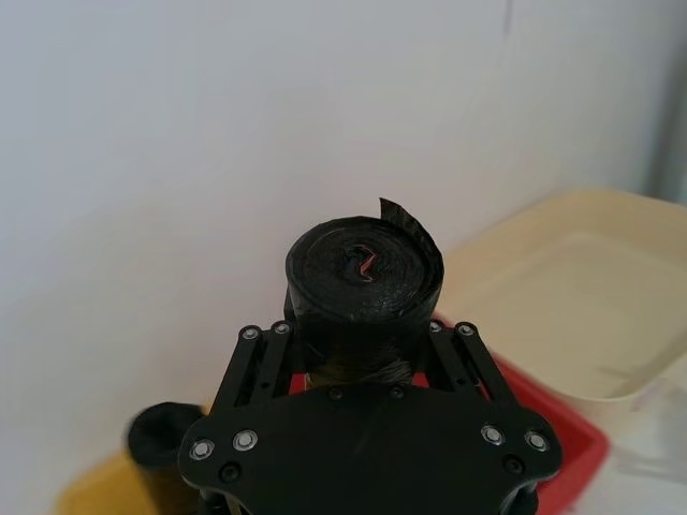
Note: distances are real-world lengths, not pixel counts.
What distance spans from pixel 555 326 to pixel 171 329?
439 mm

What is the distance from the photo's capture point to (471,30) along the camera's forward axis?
1.416 ft

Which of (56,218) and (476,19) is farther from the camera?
(476,19)

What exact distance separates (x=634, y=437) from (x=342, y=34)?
434mm

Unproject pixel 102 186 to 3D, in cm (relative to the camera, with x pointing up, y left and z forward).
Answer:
(4.7, 15.6, 27.3)

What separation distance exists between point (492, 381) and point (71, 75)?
277 mm

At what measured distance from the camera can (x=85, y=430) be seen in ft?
1.024

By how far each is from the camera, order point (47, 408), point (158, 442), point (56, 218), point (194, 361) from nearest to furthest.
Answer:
1. point (158, 442)
2. point (56, 218)
3. point (47, 408)
4. point (194, 361)

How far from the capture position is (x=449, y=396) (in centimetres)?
11.8

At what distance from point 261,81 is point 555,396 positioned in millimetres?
338

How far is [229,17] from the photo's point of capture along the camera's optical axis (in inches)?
11.30

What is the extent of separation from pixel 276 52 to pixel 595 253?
54.4 cm

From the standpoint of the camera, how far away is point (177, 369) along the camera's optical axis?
0.349 meters

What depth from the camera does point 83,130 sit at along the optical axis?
0.841ft

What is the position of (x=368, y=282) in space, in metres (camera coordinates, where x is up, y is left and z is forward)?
(-0.008, -0.008, 0.137)

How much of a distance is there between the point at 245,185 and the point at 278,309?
0.126 metres

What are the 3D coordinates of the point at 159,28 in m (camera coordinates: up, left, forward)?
(0.145, 0.116, 0.264)

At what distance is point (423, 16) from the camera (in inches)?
15.29

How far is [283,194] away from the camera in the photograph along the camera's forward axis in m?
0.365

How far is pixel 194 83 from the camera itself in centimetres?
28.9

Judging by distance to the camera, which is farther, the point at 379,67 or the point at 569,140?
the point at 569,140

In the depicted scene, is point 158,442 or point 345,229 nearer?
point 345,229

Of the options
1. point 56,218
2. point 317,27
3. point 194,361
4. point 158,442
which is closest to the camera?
point 158,442
